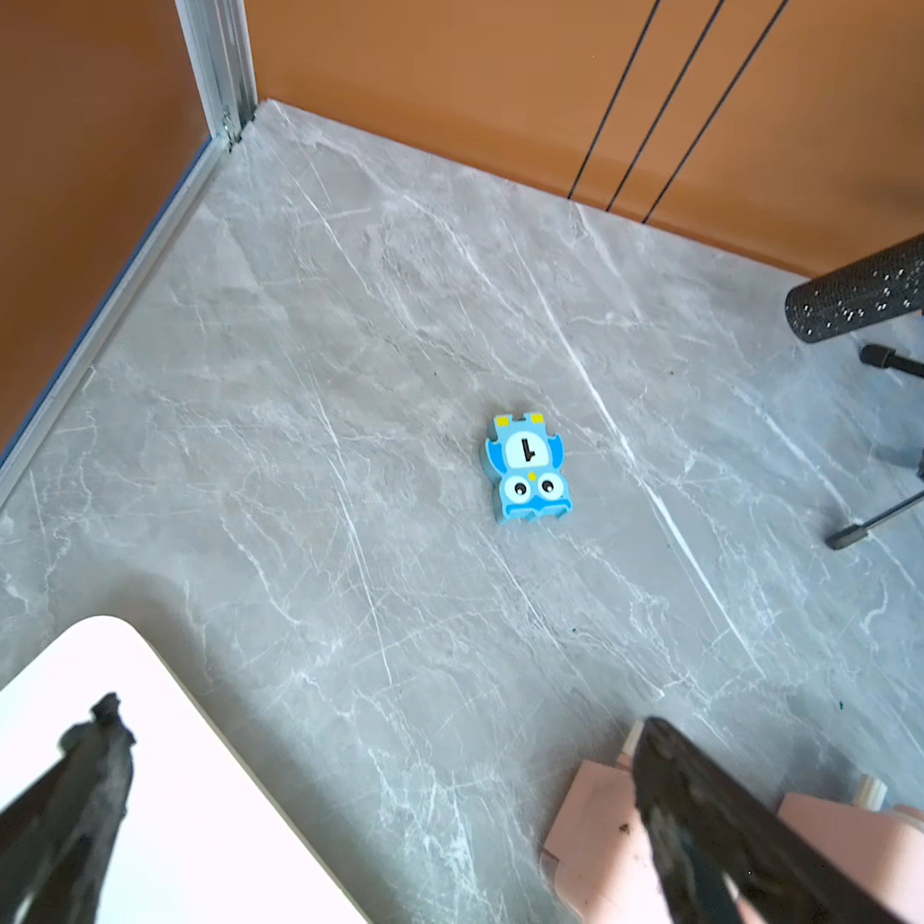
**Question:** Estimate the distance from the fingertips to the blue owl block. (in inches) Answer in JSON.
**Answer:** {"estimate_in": 11}

